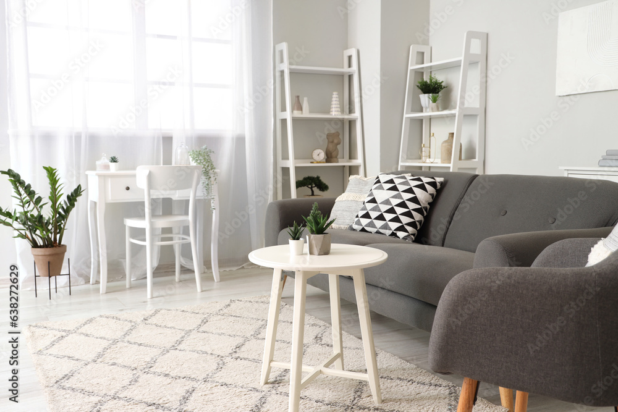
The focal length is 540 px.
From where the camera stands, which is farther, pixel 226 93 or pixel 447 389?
pixel 226 93

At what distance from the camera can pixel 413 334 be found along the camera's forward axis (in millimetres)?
2650

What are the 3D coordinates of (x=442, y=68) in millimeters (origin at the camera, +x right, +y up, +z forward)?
(1069, 1106, 4320)

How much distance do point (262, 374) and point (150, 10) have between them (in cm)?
304

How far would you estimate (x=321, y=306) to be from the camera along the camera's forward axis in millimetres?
3156

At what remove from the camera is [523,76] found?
3.65 meters

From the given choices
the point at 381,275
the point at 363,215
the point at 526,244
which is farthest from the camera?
the point at 363,215

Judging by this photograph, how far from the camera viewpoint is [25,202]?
340 centimetres

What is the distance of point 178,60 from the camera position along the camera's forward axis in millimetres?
4102

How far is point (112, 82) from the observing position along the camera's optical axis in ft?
12.7

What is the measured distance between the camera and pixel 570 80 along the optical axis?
10.8 ft

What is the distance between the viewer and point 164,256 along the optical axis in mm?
4242

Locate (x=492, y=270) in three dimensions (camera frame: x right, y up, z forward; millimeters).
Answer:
(449, -157, 1315)

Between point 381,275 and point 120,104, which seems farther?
point 120,104

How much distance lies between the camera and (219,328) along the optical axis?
273 centimetres

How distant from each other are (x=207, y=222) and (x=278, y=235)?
125cm

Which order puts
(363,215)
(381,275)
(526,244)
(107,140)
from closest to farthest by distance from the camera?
(526,244), (381,275), (363,215), (107,140)

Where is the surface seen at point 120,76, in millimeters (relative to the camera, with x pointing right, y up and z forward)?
(-1370, 941, 3904)

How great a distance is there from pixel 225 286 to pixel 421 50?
8.23 feet

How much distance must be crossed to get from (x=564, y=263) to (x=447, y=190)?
1.50 meters

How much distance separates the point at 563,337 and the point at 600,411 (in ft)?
2.75

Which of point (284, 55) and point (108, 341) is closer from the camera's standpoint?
point (108, 341)

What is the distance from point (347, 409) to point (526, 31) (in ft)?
9.52
